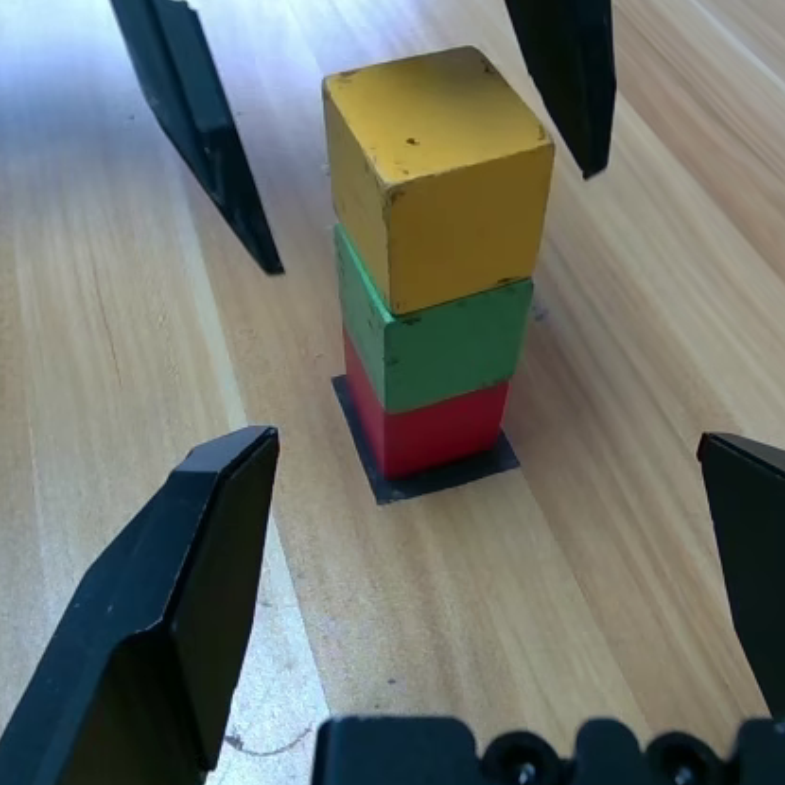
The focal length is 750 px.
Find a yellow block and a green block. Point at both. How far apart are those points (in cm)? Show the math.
Yellow block: pixel (439, 154), depth ≈ 15.0 cm
Green block: pixel (451, 348), depth ≈ 19.3 cm
Difference in the image plane ≈ 3.6 cm
Depth difference = 19.3 - 15.0 = 4.3 cm
Straight-line distance = sqrt(difference in the image plane^2 + depth difference^2) = sqrt(3.6^2 + 4.3^2) = 5.6 cm
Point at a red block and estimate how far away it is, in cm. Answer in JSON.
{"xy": [418, 439], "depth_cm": 22.7}
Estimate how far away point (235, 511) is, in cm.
10.4
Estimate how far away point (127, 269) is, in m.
0.290
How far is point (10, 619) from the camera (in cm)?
20.9
